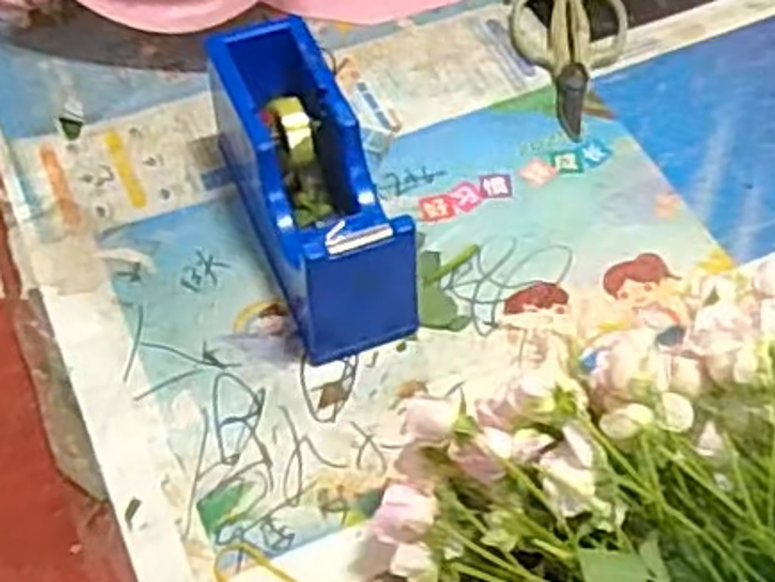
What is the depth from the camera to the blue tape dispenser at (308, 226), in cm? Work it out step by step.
Edge pixels: (246, 24), (380, 347)
Real size parallel to the image plane ≈ 22.5 cm
Size in the image = sqrt((380 - 246)^2 + (347 - 24)^2) = 350 px
Focal length ≈ 1010 px
Depth = focal length * real size / size in the image = 1010 * 22.5 / 350 = 64.9 cm
